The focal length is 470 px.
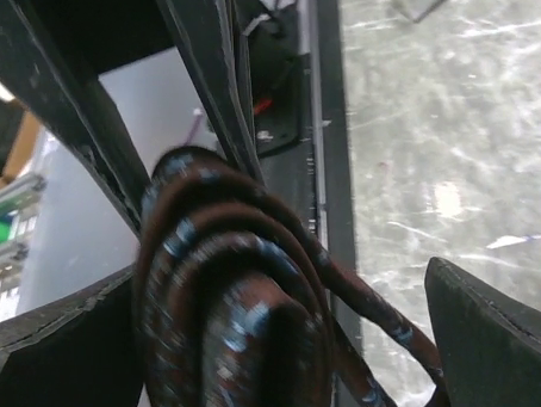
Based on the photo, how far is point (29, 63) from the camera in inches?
4.42

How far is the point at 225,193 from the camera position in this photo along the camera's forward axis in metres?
0.110

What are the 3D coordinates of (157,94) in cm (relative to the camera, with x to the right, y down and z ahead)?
(-15.3, -14.8, 65.9)

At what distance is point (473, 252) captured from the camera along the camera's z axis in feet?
1.044

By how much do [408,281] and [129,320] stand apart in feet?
0.859

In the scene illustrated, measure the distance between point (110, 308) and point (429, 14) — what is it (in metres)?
0.424

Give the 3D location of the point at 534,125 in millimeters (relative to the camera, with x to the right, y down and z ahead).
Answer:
(193, -57, 326)

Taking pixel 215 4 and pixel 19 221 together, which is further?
pixel 19 221

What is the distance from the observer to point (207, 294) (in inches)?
4.01

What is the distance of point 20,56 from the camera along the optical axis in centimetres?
11.1

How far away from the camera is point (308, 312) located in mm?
100

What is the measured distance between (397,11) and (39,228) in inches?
23.40

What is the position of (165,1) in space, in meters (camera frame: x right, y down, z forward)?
(-0.025, -0.047, 0.113)

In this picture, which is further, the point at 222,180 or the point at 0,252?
the point at 0,252

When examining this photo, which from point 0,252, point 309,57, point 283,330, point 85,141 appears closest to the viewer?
point 283,330

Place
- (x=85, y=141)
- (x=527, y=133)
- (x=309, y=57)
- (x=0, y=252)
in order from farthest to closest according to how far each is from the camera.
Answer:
1. (x=0, y=252)
2. (x=309, y=57)
3. (x=527, y=133)
4. (x=85, y=141)

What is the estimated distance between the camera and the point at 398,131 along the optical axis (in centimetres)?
40.0

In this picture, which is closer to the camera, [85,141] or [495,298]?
[495,298]

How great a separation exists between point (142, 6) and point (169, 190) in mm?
76

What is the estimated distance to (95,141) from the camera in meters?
0.122

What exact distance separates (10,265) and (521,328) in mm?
789

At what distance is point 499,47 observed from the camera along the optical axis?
1.212 feet
